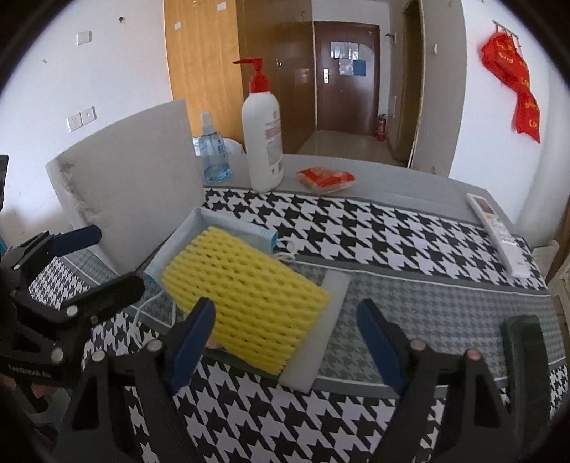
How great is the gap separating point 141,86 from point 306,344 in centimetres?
160.7

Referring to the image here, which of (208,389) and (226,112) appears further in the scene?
(226,112)

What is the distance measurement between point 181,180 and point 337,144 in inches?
115.93

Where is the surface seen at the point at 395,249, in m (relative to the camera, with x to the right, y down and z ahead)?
(0.121, 0.008, 0.218)

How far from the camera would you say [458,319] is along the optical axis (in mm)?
145

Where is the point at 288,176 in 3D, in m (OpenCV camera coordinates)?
(0.006, -0.112, 0.358)

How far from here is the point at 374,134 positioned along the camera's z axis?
3.132 m

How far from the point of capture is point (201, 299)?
0.097m

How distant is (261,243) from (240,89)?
4.327 feet

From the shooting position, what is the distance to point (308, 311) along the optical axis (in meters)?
0.124

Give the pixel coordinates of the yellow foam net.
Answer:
(245, 303)

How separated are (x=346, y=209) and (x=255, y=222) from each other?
0.119 meters

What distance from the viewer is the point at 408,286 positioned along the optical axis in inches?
7.17

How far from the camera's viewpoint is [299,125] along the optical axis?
7.985 ft

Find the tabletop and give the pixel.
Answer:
[409, 185]

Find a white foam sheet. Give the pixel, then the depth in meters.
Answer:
(320, 342), 0.144 meters

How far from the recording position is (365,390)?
0.119 m

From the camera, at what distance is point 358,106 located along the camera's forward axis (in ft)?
9.505

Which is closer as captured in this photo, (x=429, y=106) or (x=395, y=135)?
(x=429, y=106)

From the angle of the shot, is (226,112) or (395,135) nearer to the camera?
(226,112)
